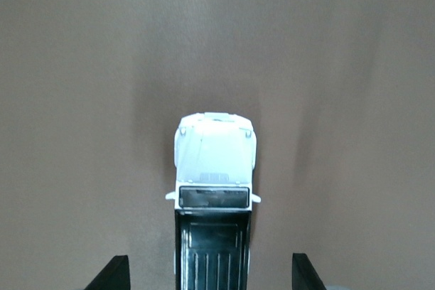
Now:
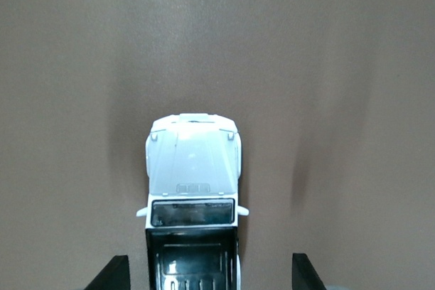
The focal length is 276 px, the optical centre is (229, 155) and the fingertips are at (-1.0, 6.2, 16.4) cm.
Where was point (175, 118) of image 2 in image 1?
[200, 116]
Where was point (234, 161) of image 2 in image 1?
[250, 156]
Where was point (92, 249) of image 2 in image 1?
[120, 228]
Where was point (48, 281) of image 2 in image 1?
[80, 254]
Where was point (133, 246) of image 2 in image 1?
[156, 227]
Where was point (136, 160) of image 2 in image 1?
[161, 149]
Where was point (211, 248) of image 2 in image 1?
[229, 227]
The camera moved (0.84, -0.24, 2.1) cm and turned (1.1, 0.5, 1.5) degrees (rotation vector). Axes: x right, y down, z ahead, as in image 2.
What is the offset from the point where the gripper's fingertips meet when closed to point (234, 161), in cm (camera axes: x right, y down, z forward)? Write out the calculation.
Match in image 1: (250, 156)
Lens distortion: small
Corrected for the turn = (250, 156) rotated by (-1.1, -0.5, -1.5) degrees = (248, 161)
Shift in x = 248 − 234 = 14 px
Pixels from centre = 248 − 229 = 19 px
Depth = (focal length × move right − pixels from centre × move ahead) ÷ shift = (276 × 0.84 − 19 × 2.1) ÷ 14 = (231.84 − 39.9) ÷ 14 = 191.94 ÷ 14 = 13.7 cm
Right of the camera = (x − centre x) × depth ÷ focal length = (234 − 229) × 13.7 ÷ 276 = 0.2 cm
Down from the camera = (y − centre y) × depth ÷ focal length = (161 − 155) × 13.7 ÷ 276 = 0.3 cm
Offset = (right, down, depth) − fingertips = (0.2, 0.3, 13.7) − (-1.0, 6.2, 16.4) = (1.2, -5.9, -2.7) cm
If I closed now, would that point be between the fingertips? no
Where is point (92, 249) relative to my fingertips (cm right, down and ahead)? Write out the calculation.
Match in image 1: (120, 228)
Lens distortion: small
Corrected for the turn = (120, 228) rotated by (-1.1, -0.5, -1.5) degrees = (119, 237)
Shift in x = 119 − 92 = 27 px
Pixels from centre = 119 − 229 = -110 px
Depth = (focal length × move right − pixels from centre × move ahead) ÷ shift = (276 × 0.84 − (-110) × 2.1) ÷ 27 = (231.84 − (-231)) ÷ 27 = 462.84 ÷ 27 = 17.1 cm
Right of the camera = (x − centre x) × depth ÷ focal length = (92 − 229) × 17.1 ÷ 276 = -8.5 cm
Down from the camera = (y − centre y) × depth ÷ focal length = (249 − 155) × 17.1 ÷ 276 = 5.8 cm
Offset = (right, down, depth) − fingertips = (-8.5, 5.8, 17.1) − (-1.0, 6.2, 16.4) = (-7.5, -0.4, 0.7) cm
If I closed now, would that point be between the fingertips? no
